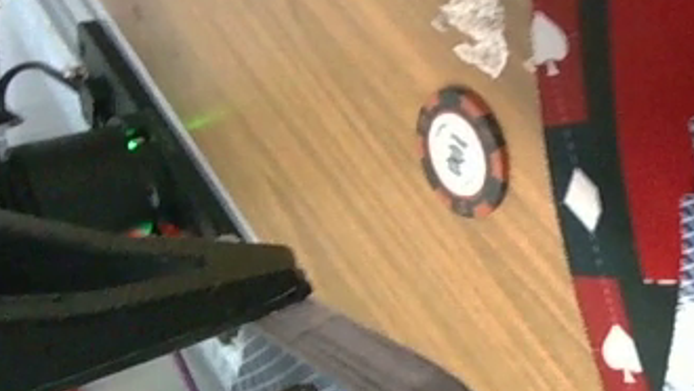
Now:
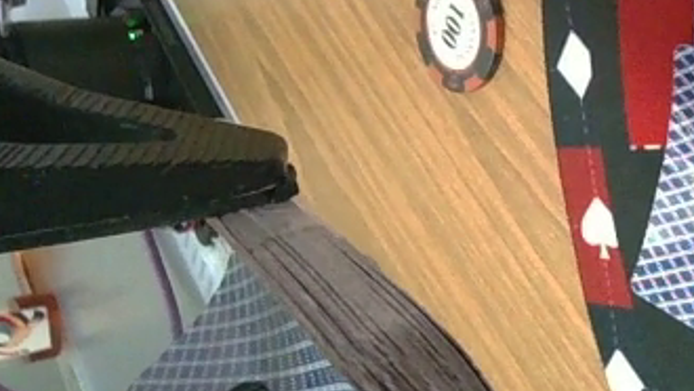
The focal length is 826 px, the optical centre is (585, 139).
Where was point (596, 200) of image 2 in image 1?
[615, 327]
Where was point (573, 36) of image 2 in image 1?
[578, 173]
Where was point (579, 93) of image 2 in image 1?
[589, 227]
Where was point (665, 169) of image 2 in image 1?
[681, 305]
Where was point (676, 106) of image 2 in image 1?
[686, 248]
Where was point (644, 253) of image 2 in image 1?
[668, 384]
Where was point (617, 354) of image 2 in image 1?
out of view
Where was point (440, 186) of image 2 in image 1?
[458, 301]
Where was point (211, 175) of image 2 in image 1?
moved
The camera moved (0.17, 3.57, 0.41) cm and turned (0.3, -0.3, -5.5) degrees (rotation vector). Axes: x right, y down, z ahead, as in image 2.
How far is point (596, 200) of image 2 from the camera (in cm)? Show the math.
Same point in image 1: (615, 327)
Lens distortion: small
Corrected for the turn = (615, 327) rotated by (-0.3, 0.3, 5.5) degrees = (601, 334)
Parallax in y = 334 − 200 = 134 px
Pixels from centre = 334 − 139 = 195 px
Depth = (focal length × move down − pixels from centre × move ahead) ÷ parallax = (826 × 3.57 − 195 × 0.41) ÷ 134 = (2948.82 − 79.95) ÷ 134 = 2868.87 ÷ 134 = 21.4 cm
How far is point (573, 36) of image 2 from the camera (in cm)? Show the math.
Same point in image 1: (578, 173)
Lens distortion: small
Corrected for the turn = (578, 173) rotated by (-0.3, 0.3, 5.5) degrees = (579, 177)
Parallax in y = 177 − 36 = 141 px
Pixels from centre = 177 − 139 = 38 px
Depth = (focal length × move down − pixels from centre × move ahead) ÷ parallax = (826 × 3.57 − 38 × 0.41) ÷ 141 = (2948.82 − 15.58) ÷ 141 = 2933.24 ÷ 141 = 20.8 cm
